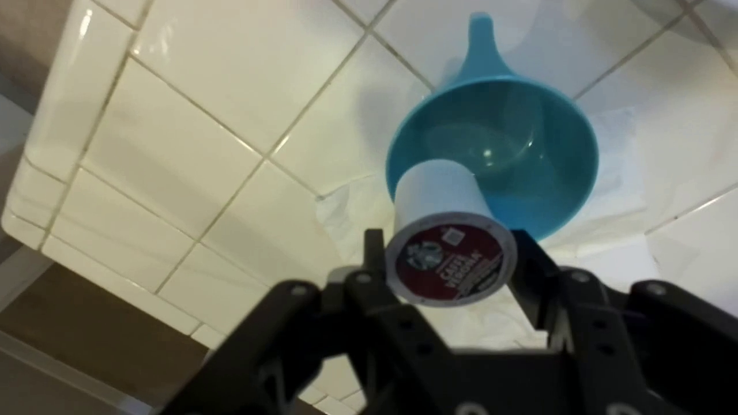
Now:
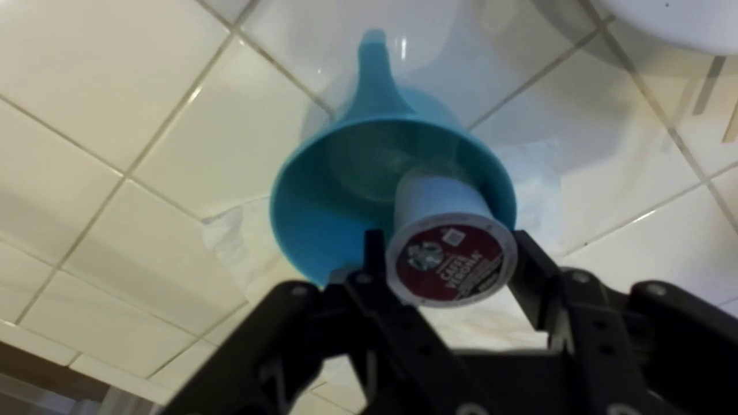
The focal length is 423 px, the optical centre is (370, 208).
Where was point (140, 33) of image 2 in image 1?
[294, 36]
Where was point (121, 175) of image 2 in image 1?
[261, 157]
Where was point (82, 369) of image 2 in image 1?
[200, 338]
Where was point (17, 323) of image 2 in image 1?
[156, 292]
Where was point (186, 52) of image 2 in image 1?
[327, 50]
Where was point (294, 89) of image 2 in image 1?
[412, 77]
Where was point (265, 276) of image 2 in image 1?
hidden
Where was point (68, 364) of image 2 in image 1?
[190, 333]
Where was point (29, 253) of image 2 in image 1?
[178, 227]
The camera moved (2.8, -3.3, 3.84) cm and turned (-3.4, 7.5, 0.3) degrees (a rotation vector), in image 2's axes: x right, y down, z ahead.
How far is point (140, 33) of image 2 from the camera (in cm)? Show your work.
In image 1: (294, 36)
Lens distortion: small
Corrected for the turn = (294, 36) rotated by (3.4, -7.5, -0.3) degrees = (231, 0)
Disparity in x = 231 − 140 = 91 px
Pixels from centre = 231 − 370 = -139 px
Depth = (focal length × move right − pixels from centre × move ahead) ÷ disparity = (423 × 2.8 − (-139) × 3.84) ÷ 91 = (1184.4 − (-533.76)) ÷ 91 = 1718.16 ÷ 91 = 18.9 cm
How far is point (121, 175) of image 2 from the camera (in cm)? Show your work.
In image 1: (261, 157)
Lens distortion: small
Corrected for the turn = (261, 157) rotated by (3.4, -7.5, -0.3) degrees = (198, 129)
Disparity in x = 198 − 121 = 77 px
Pixels from centre = 198 − 370 = -172 px
Depth = (focal length × move right − pixels from centre × move ahead) ÷ disparity = (423 × 2.8 − (-172) × 3.84) ÷ 77 = (1184.4 − (-660.48)) ÷ 77 = 1844.88 ÷ 77 = 24.0 cm
